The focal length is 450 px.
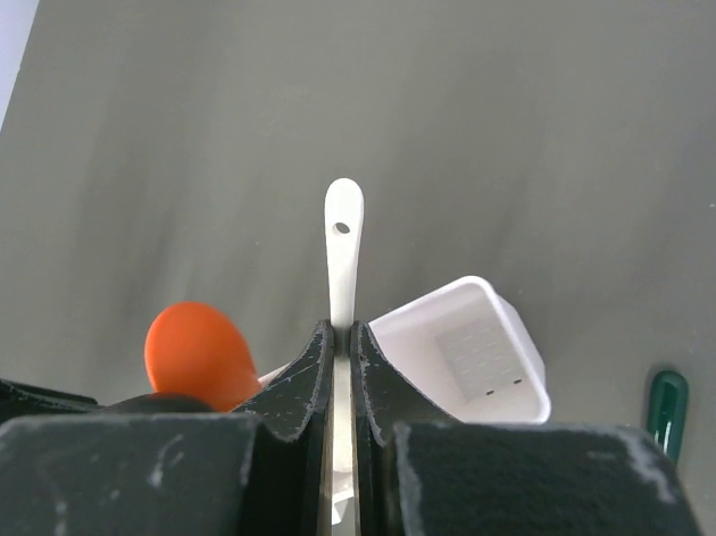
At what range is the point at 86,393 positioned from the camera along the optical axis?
37.7cm

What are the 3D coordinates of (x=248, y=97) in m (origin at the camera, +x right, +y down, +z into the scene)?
(-0.083, -0.129, 0.335)

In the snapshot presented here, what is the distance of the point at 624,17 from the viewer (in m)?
0.231

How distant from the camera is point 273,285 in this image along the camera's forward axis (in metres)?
0.307

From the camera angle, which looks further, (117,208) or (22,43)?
(22,43)

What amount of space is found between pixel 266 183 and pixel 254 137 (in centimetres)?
3.9

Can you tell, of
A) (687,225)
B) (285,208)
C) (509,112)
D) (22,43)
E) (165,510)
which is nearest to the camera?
(165,510)

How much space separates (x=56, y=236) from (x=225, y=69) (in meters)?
0.234

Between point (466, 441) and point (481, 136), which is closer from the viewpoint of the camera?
point (466, 441)

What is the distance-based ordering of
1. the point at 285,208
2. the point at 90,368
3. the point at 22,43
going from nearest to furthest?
the point at 285,208, the point at 90,368, the point at 22,43

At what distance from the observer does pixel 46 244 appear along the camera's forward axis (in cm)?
42.5

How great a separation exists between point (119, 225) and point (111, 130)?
0.092 metres

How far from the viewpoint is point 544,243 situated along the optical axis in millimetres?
236

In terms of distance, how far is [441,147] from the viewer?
266 mm

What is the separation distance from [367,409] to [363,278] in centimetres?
20.1

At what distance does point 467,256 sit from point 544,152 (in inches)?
2.73

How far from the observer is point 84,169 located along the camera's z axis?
41.2 centimetres

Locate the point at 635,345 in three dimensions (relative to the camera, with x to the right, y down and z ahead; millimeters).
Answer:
(135, 38, 214)

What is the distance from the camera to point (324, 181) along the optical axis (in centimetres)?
29.9

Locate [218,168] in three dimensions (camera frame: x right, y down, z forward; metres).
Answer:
(-0.107, -0.076, 0.340)

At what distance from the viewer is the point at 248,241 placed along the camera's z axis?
0.321 meters

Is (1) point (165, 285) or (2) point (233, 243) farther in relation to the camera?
(1) point (165, 285)

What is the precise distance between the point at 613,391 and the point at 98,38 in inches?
20.25
